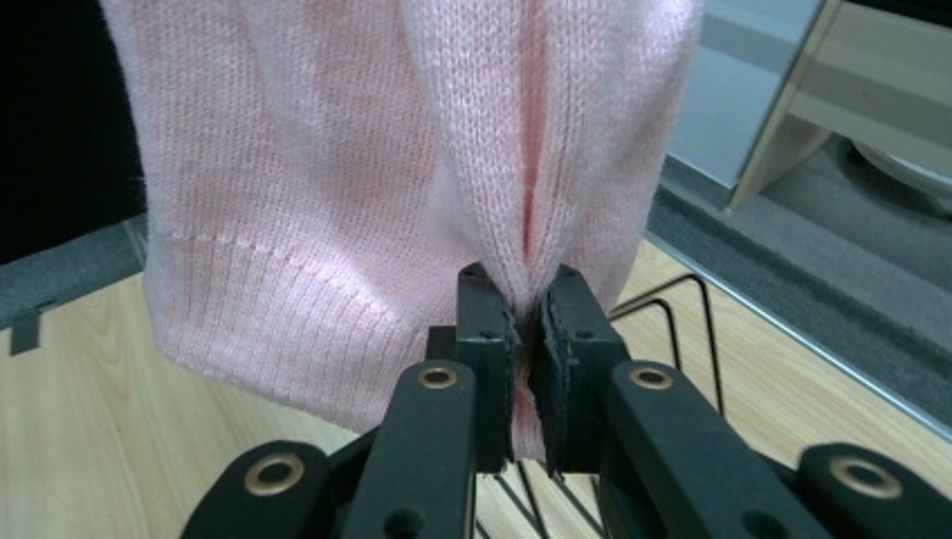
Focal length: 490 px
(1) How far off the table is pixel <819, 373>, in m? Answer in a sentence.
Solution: Its height is 0.000 metres.
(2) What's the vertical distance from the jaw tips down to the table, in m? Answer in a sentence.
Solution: The drop is 0.265 metres.
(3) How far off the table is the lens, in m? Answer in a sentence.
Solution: The camera is at 0.351 metres.
